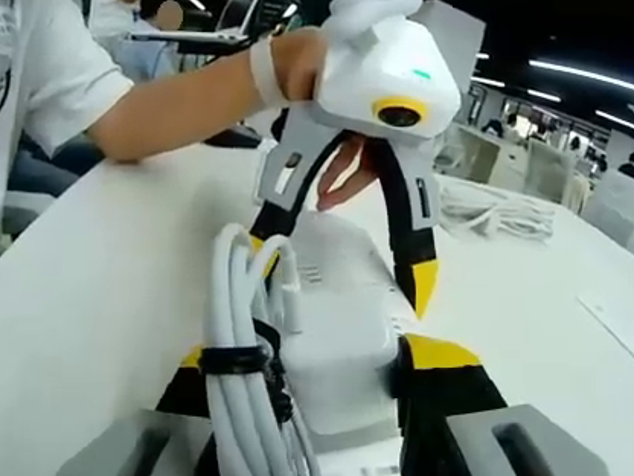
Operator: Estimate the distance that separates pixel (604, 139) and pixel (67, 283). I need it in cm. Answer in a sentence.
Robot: The 3D distance between pixel (604, 139) and pixel (67, 283) comes to 550.0 cm.
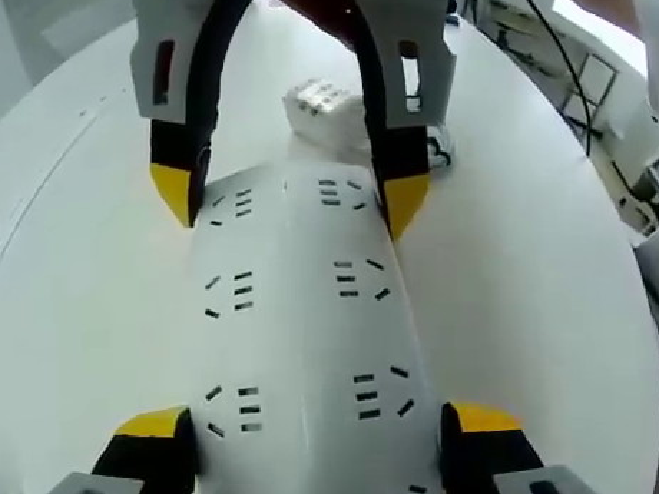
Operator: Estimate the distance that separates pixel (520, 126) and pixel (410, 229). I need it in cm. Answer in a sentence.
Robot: The 3D distance between pixel (520, 126) and pixel (410, 229) comes to 21.8 cm.
